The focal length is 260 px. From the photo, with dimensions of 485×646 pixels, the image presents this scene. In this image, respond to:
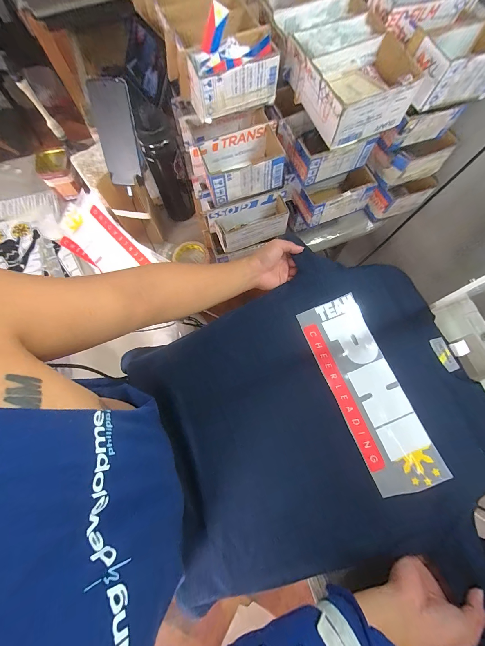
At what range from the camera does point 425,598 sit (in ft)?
1.133

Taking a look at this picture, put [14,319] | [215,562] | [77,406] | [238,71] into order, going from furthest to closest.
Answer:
[238,71] → [215,562] → [77,406] → [14,319]

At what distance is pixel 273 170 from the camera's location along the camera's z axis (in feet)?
1.676

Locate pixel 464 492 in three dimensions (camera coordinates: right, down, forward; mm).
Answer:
(357, 273, 416)

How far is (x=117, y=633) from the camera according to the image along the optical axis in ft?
0.584

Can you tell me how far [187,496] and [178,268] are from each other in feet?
1.214

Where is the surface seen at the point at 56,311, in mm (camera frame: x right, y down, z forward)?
(-170, -10, 236)

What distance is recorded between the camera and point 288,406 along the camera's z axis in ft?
1.564

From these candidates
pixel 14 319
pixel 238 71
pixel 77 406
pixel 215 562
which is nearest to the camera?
pixel 14 319

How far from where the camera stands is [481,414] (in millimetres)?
455

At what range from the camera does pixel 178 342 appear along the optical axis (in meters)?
0.506

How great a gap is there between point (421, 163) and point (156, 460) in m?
0.805

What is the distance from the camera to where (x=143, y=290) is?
1.156 feet

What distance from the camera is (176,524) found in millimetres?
345

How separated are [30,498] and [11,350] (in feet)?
0.338

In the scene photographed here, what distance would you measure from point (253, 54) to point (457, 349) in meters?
0.657

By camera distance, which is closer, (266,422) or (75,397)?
(75,397)

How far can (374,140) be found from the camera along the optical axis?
51.3 centimetres

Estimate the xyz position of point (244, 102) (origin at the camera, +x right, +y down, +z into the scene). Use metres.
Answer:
(0.004, -0.424, 0.497)

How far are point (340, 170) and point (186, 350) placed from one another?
19.75 inches

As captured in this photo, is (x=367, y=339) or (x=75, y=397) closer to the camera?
(x=75, y=397)

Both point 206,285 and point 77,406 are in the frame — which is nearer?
point 77,406

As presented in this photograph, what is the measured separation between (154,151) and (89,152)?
0.875 feet
